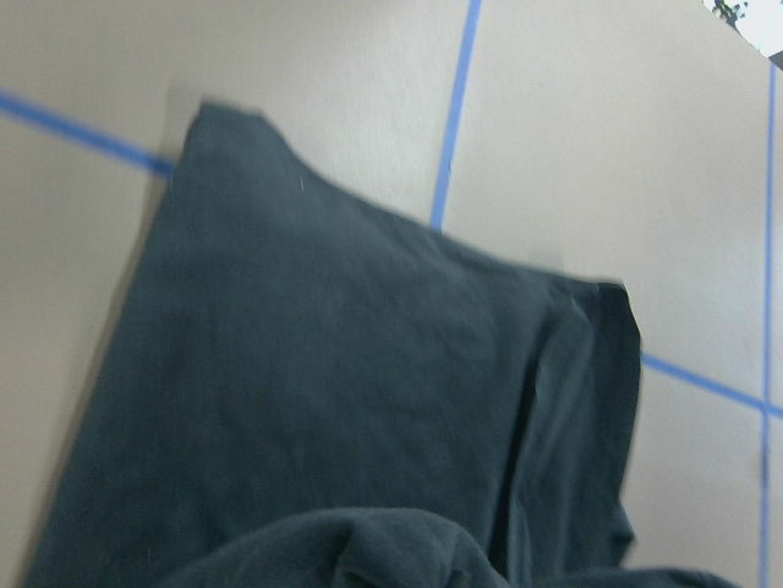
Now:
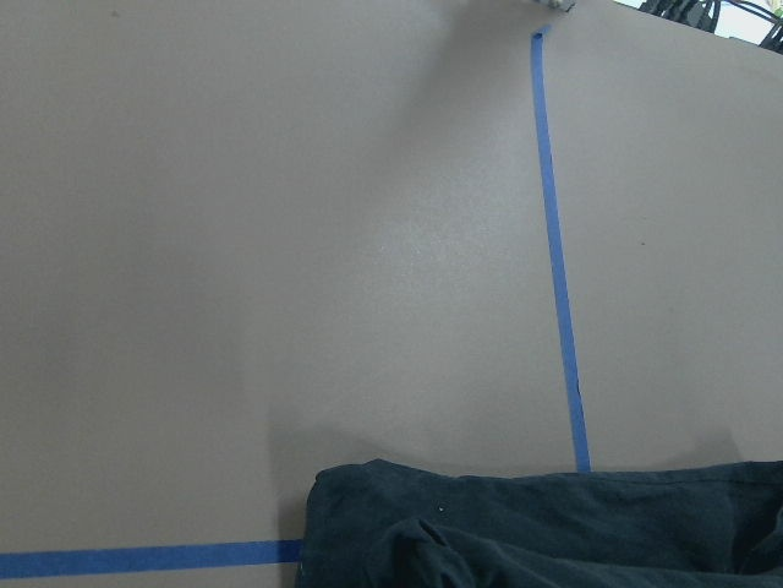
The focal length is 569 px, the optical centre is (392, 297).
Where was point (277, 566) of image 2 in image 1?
[148, 173]
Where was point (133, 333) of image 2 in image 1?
out of view
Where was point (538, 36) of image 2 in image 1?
out of view
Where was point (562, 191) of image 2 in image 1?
[488, 18]
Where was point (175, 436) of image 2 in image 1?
[88, 35]
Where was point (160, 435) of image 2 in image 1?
[75, 28]
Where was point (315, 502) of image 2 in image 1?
[197, 128]
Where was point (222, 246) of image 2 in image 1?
out of view
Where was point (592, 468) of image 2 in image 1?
[445, 231]
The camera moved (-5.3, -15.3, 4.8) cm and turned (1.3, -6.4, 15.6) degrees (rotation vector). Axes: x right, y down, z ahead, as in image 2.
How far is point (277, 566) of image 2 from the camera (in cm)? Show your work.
Match in image 1: (148, 173)
Lens distortion: small
Without the rotation = (148, 173) rotated by (-1.3, 6.4, -15.6) degrees = (199, 250)
Disparity in y = 250 − 566 = -316 px
Pixels from centre = 250 − 297 = -47 px
Depth = (focal length × move down − pixels from centre × move ahead) ÷ disparity = (569 × (-15.3) − (-47) × 4.8) ÷ (-316) = (-8705.7 − (-225.6)) ÷ (-316) = -8480.1 ÷ (-316) = 26.8 cm
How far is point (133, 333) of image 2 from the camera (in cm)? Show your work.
Match in image 1: out of view, so can't triangulate
Depth by eye ≈ 27.7 cm
